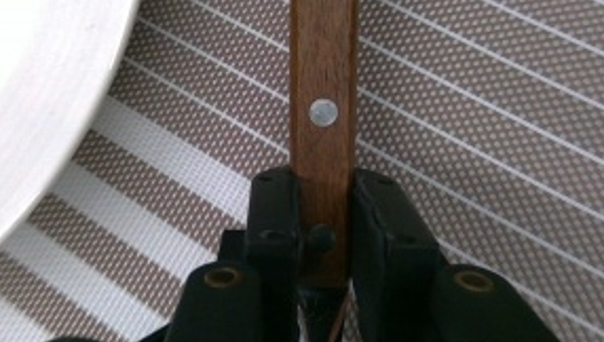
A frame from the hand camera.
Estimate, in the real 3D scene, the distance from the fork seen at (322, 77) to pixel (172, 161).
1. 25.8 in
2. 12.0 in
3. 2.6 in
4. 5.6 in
3
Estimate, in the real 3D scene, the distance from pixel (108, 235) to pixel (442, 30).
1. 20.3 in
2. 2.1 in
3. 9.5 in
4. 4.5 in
4
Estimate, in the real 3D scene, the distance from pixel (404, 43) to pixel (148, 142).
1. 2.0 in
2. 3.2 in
2
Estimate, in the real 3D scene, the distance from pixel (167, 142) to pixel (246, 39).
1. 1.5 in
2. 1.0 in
1
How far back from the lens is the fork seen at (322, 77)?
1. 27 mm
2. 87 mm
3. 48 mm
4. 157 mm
2
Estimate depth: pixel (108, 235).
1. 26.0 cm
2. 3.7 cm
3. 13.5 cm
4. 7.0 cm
3
